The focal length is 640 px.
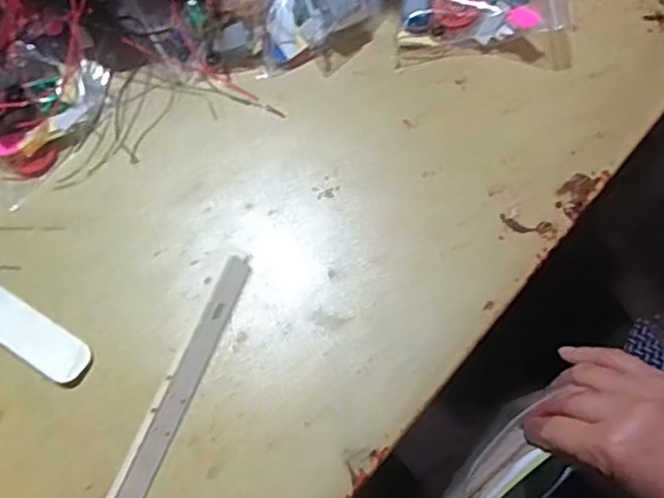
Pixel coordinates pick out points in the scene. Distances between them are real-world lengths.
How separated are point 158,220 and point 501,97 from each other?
9.46 inches

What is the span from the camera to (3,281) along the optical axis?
40.1 centimetres

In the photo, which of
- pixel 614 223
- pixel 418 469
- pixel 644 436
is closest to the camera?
pixel 644 436

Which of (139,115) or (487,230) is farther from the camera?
(139,115)

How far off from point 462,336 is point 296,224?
0.124 meters

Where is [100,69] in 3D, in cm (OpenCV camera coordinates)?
(-16.4, -12.6, 45.7)

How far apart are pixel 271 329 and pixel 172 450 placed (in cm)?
9.0

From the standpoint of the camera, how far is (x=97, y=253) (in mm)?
407

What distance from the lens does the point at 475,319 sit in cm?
37.8

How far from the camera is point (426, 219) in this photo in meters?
0.403

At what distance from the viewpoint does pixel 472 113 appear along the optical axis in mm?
428

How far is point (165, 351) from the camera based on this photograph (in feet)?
1.253

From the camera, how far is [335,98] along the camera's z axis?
43.6cm

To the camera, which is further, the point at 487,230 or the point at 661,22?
the point at 661,22

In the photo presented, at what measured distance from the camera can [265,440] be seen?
36.1 centimetres

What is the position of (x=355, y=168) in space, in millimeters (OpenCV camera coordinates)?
(15, -52, 417)

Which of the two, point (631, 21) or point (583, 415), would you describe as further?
point (631, 21)

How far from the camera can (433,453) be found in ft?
3.310

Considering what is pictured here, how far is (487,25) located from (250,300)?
23.9 cm

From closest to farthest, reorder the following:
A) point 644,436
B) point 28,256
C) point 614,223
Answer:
point 644,436, point 28,256, point 614,223

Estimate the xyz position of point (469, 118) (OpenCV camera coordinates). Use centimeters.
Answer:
(9.1, -8.6, 42.7)

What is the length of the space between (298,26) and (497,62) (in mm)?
137

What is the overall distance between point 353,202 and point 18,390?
234 millimetres
